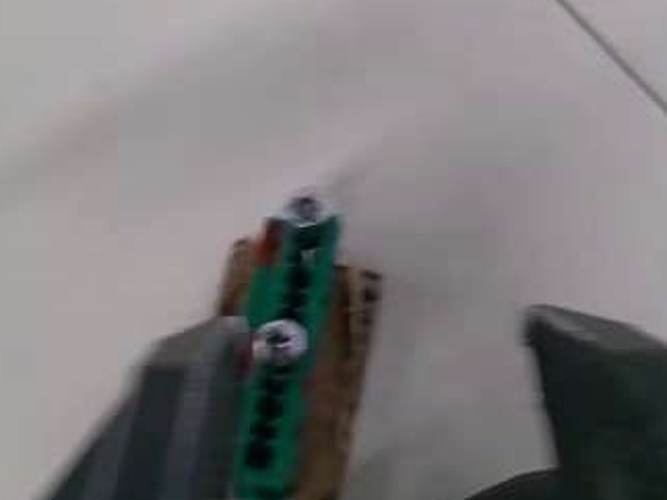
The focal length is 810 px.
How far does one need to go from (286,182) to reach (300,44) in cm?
3.1

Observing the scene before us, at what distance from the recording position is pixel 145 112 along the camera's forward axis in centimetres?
15.4

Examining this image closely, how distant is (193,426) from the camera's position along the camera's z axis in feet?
0.24

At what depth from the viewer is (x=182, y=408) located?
0.245 feet

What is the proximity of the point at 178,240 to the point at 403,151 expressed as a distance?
0.148ft

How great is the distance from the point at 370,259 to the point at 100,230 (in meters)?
0.05

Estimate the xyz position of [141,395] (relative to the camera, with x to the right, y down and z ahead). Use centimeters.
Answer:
(-1.8, 1.4, 7.6)

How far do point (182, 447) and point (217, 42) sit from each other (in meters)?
0.11

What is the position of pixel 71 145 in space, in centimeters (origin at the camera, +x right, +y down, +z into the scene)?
(-4.9, -1.9, 15.1)

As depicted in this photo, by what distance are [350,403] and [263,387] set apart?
0.63 inches

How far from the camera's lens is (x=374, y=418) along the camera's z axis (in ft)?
0.44

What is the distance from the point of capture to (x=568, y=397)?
8.6 centimetres

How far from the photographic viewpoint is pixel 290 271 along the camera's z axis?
13.1cm

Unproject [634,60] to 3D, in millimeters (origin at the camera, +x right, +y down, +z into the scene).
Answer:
(61, -38, 166)

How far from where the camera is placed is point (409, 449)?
0.13 meters

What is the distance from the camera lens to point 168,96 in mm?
156

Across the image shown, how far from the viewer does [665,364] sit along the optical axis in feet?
0.26
